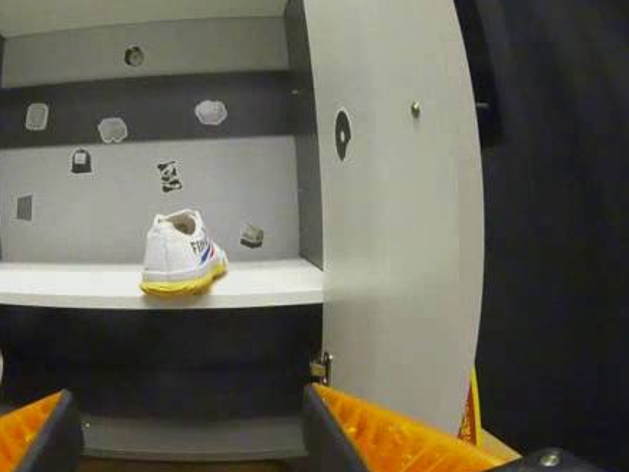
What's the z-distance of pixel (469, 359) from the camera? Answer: It's 209mm away.
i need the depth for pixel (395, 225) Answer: Maybe 281mm.
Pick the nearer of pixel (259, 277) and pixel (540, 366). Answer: pixel (259, 277)
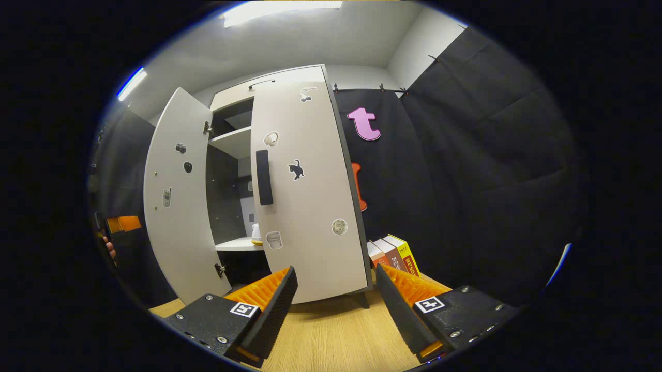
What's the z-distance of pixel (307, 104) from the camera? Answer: It's 465mm away.
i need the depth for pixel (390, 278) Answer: Maybe 112mm.
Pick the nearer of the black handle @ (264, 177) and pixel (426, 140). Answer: the black handle @ (264, 177)
